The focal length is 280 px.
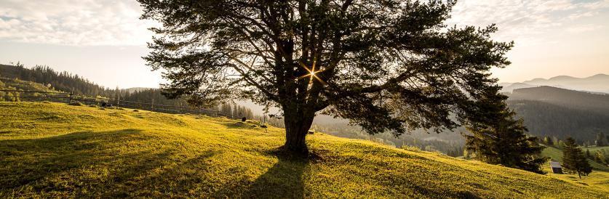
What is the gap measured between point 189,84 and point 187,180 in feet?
18.4

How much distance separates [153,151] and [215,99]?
431cm

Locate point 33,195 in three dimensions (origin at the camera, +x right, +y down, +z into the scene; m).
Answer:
(-6.92, 2.47, 7.07)

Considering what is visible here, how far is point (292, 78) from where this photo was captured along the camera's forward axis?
37.6 ft

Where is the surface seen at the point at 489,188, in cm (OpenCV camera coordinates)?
(921, 444, 1377)

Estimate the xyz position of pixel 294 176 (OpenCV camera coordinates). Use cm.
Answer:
(-43, 328, 1180)

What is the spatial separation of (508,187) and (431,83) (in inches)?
303

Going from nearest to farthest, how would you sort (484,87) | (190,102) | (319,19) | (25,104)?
(319,19) < (484,87) < (190,102) < (25,104)

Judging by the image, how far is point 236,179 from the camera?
10.3m

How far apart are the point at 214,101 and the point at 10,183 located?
8.87 m

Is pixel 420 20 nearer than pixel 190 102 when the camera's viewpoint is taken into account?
Yes

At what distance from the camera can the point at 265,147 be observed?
18078 mm

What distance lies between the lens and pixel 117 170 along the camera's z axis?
9305mm

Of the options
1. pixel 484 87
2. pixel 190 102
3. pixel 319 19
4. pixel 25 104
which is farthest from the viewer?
pixel 25 104

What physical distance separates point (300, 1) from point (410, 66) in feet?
18.5

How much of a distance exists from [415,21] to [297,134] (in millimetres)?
8528

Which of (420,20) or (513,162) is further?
(513,162)

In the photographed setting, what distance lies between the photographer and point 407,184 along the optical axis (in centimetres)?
1273

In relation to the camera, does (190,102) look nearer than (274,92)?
No

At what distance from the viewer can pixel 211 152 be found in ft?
45.5

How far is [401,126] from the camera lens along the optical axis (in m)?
11.3

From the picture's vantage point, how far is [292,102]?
1125cm

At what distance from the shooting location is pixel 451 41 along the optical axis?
11.5m
